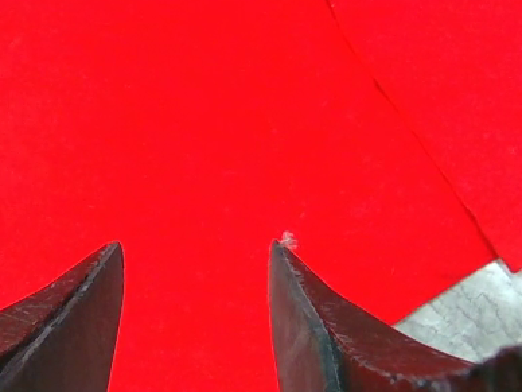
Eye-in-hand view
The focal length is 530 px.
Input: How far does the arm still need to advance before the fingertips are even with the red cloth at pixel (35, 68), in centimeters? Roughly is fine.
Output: 15 centimeters.
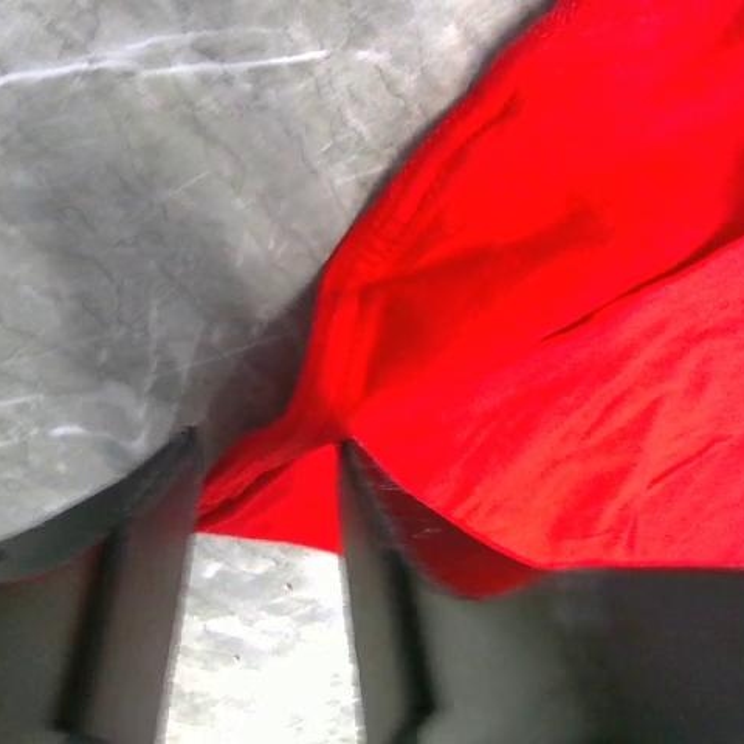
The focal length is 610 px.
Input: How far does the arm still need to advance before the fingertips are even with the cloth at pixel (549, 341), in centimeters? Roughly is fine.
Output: 4 centimeters.
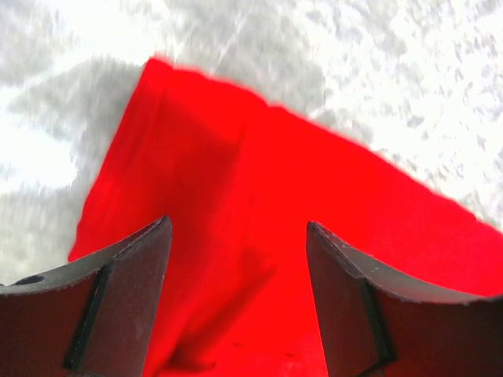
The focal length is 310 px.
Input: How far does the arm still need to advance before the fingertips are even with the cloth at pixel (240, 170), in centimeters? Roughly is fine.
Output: 6 centimeters.
